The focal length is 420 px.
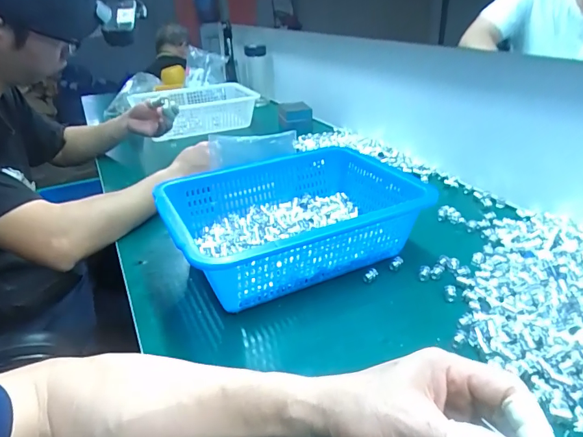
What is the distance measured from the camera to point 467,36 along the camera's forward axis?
1431mm

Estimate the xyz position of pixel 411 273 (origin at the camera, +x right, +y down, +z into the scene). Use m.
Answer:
(0.146, 0.067, 0.506)

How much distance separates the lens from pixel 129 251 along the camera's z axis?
0.567 metres

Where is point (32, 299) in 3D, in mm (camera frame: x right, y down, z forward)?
(-434, 136, 698)

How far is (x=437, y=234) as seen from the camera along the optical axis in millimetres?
601

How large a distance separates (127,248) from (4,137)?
0.333 m

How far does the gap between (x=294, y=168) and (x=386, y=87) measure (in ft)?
2.247

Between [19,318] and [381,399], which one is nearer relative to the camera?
[381,399]

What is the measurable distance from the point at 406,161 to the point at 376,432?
0.664 m

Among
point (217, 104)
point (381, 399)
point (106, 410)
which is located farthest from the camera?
point (217, 104)

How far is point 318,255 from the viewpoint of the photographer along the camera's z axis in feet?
1.505

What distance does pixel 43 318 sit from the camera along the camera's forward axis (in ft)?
2.303

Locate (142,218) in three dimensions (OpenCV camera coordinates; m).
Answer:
(-0.217, 0.000, 0.606)

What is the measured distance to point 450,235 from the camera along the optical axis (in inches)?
23.21

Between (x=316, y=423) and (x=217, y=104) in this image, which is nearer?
(x=316, y=423)

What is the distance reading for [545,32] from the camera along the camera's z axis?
1281mm

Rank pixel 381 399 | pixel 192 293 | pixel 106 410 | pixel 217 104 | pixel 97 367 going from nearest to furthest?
pixel 381 399, pixel 106 410, pixel 97 367, pixel 192 293, pixel 217 104

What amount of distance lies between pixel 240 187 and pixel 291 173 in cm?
8.8

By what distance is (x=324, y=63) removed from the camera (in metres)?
1.166

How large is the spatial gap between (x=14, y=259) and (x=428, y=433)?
70.8 cm

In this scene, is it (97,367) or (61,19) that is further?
(61,19)

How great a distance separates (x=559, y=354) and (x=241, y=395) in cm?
27.6

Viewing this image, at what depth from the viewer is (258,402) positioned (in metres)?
0.275
